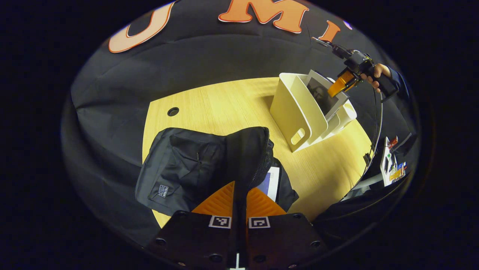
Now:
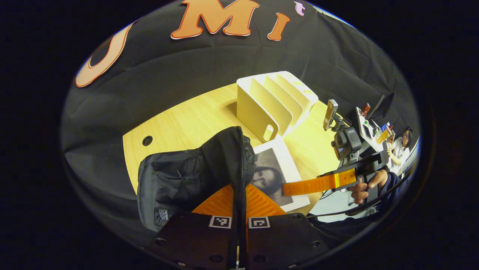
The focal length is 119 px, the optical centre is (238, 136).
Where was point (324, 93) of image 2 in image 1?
[362, 114]
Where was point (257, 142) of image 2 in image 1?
[282, 143]
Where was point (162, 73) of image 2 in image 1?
[204, 51]
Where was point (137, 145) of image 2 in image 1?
[162, 114]
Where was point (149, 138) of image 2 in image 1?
[176, 109]
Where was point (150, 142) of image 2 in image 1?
[176, 114]
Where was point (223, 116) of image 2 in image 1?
[256, 107]
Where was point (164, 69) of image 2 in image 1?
[206, 47]
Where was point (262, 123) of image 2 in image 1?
[295, 125]
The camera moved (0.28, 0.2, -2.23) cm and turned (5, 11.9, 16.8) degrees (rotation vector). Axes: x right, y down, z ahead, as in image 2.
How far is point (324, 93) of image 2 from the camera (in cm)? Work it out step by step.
In image 1: (362, 114)
Lens distortion: too large to triangulate
Depth ≈ 95.7 cm
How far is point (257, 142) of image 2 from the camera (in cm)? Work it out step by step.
In image 1: (282, 143)
Lens distortion: small
Without the rotation = (282, 143) rotated by (-5, -11.9, -16.8) degrees = (258, 144)
Parallax in y = 144 - 142 = 2 px, too small to triangulate
Depth ≈ 46.9 cm
